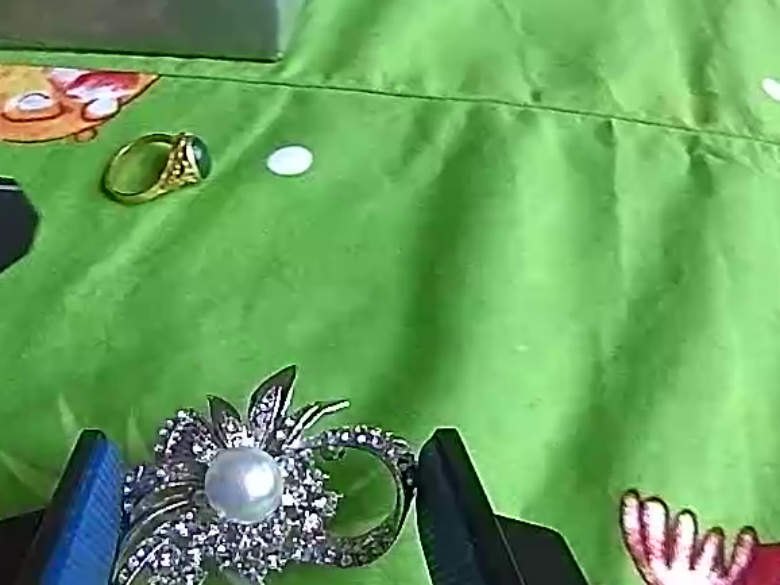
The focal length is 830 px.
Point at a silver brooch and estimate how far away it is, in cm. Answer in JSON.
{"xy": [234, 489], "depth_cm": 11.6}
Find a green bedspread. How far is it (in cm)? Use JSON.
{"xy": [647, 203], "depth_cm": 18.1}
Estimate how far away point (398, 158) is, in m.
0.197
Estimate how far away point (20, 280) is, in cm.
17.9
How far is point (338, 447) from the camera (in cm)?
12.8
